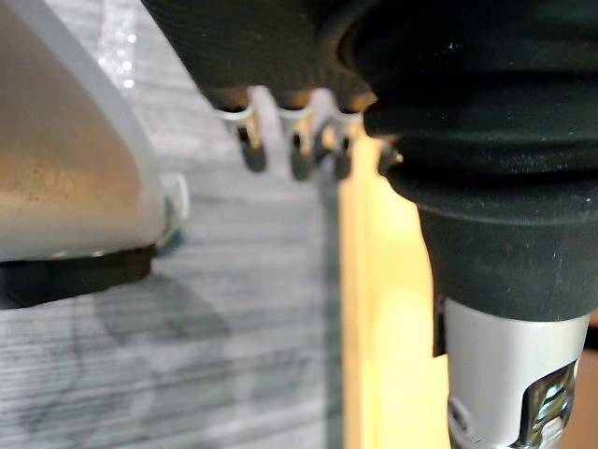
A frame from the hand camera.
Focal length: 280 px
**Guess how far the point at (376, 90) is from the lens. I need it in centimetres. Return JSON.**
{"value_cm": 7.1}

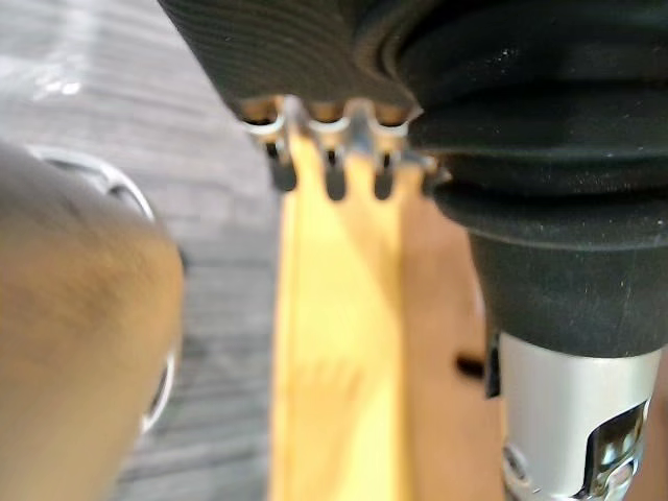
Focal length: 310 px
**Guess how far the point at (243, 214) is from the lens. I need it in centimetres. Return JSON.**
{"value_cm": 54.6}

